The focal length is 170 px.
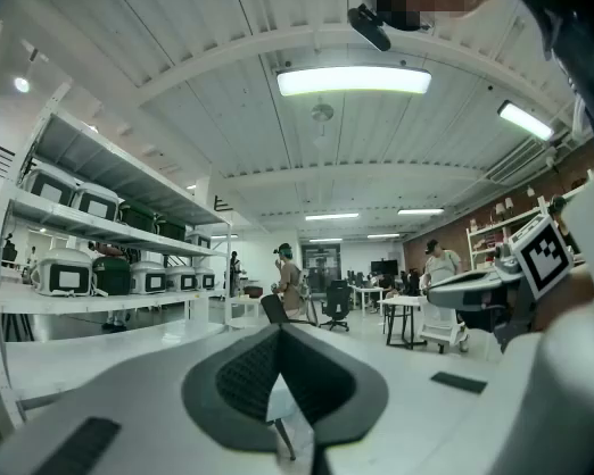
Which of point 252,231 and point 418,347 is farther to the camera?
point 252,231

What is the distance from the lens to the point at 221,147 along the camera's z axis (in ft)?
6.794

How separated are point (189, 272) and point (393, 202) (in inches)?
177.79

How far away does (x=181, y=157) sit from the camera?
70.14 inches

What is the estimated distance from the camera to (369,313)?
4659 mm

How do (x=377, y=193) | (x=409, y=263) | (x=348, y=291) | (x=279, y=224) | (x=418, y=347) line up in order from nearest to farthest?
(x=418, y=347) < (x=348, y=291) < (x=377, y=193) < (x=279, y=224) < (x=409, y=263)

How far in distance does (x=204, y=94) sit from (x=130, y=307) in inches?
76.02

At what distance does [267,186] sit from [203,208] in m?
1.930

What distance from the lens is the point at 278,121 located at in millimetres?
1747

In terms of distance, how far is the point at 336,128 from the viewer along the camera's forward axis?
75.26 inches

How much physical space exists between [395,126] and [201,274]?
9.400 ft

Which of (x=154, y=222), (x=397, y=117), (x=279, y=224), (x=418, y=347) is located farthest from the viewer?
(x=279, y=224)

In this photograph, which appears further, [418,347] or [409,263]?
[409,263]

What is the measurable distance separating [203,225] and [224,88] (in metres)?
1.691

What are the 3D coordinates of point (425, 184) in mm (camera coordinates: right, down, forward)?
(2688, -1103, 3142)

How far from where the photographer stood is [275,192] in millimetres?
3503

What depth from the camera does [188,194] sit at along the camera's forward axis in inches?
49.13

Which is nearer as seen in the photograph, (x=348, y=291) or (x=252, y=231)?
(x=348, y=291)

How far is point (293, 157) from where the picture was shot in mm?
2426

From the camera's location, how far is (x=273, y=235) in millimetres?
5685

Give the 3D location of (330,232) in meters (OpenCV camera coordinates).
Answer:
(1.144, -0.176, 5.837)

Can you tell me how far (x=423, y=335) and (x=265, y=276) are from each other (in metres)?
4.587

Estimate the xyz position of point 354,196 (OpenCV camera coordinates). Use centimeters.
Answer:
(129.0, -92.6, 374.7)
